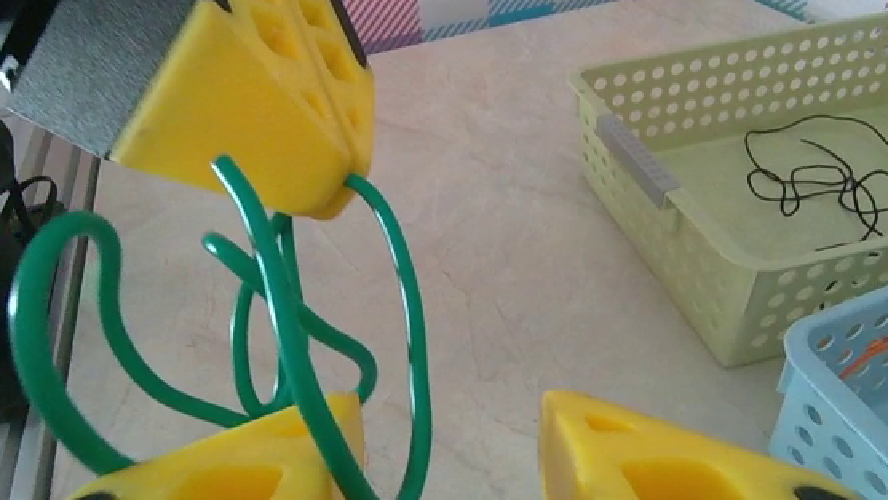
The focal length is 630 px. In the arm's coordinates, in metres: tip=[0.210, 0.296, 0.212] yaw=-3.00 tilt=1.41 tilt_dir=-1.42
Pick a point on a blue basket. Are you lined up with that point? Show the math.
Blue basket: at (860, 430)
Where the gripper would land if lowered straight down: below the picture
Offset right in the picture ~ 0.132 m
Offset up in the picture ~ 0.068 m
Picture right, in the arm's axes = (cos(yaw), sin(yaw)) = (cos(-3.00), sin(-3.00)) = (-0.990, -0.141)
Picture up, in the arm's axes = (-sin(yaw), cos(yaw)) = (0.141, -0.990)
Move = offset right * picture right + offset up * picture up = 0.132 * (-0.990, -0.141) + 0.068 * (0.141, -0.990) = (-0.121, -0.086) m
Target = tip + move = (0.210, 0.296) + (-0.121, -0.086) = (0.089, 0.210) m
Distance to move = sqrt((-0.121)**2 + (-0.086)**2) = 0.148 m
Lined up (within 0.02 m)? 0.148 >= 0.02, so no
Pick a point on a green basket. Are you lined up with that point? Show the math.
Green basket: at (668, 119)
Where the gripper would land if lowered straight down: below the picture
Offset right in the picture ~ 0.159 m
Offset up in the picture ~ 0.355 m
Picture right, in the arm's axes = (cos(yaw), sin(yaw)) = (cos(-3.00), sin(-3.00)) = (-0.990, -0.141)
Picture up, in the arm's axes = (-sin(yaw), cos(yaw)) = (0.141, -0.990)
Move = offset right * picture right + offset up * picture up = 0.159 * (-0.990, -0.141) + 0.355 * (0.141, -0.990) = (-0.107, -0.374) m
Target = tip + move = (0.210, 0.296) + (-0.107, -0.374) = (0.103, -0.078) m
Distance to move = sqrt((-0.107)**2 + (-0.374)**2) = 0.389 m
Lined up (within 0.02 m)? 0.389 >= 0.02, so no
